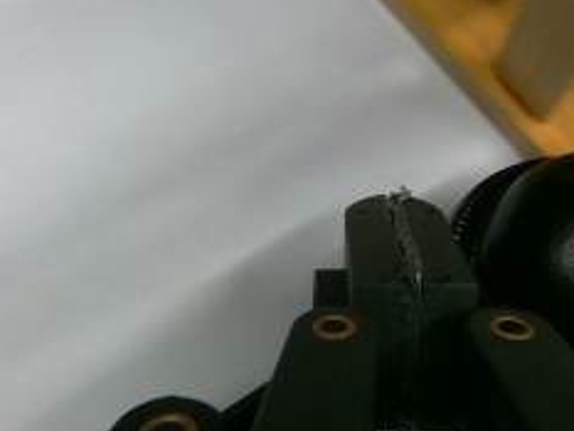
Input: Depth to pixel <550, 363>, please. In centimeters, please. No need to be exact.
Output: 6 centimeters
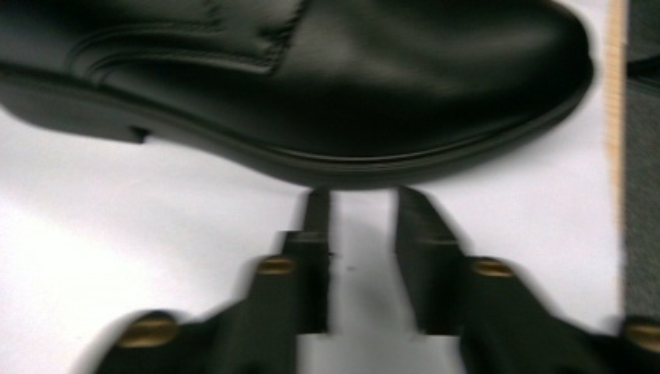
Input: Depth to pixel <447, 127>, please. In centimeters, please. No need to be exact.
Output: 14 centimeters
